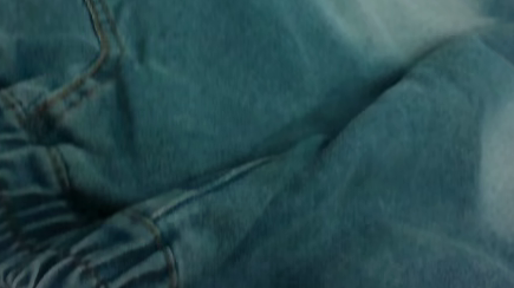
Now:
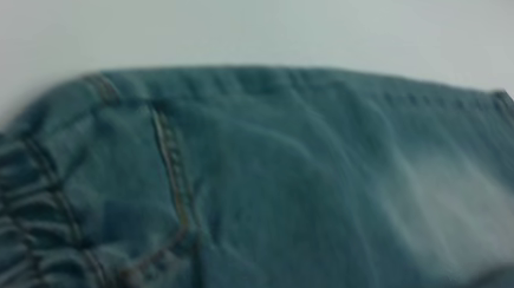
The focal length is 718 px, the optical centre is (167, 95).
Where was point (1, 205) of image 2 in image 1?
out of view
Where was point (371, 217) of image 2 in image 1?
[304, 14]
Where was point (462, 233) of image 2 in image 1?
[401, 15]
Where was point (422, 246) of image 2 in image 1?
[359, 34]
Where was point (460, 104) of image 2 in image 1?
out of view
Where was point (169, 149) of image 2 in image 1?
out of view
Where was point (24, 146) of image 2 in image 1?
out of view
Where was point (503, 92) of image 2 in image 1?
out of view
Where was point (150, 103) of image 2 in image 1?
out of view
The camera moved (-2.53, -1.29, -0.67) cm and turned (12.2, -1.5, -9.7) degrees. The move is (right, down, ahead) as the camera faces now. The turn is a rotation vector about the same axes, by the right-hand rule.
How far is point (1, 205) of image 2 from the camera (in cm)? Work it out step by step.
Same point in image 1: out of view, so can't triangulate
Depth by eye ≈ 24.1 cm
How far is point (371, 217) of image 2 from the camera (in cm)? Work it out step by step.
Same point in image 1: (304, 14)
Lens distortion: small
Corrected for the turn = (304, 14) rotated by (-12.2, 1.5, 9.7) degrees = (323, 193)
Parallax in x = 323 - 371 = -48 px
Pixels from centre = 323 - 167 = 156 px
Depth = (focal length * move right - pixels from centre * move ahead) / parallax = (718 * (-2.53) - 156 * (-0.67)) / (-48) = (-1816.54 - (-104.52)) / (-48) = -1712.02 / (-48) = 35.7 cm
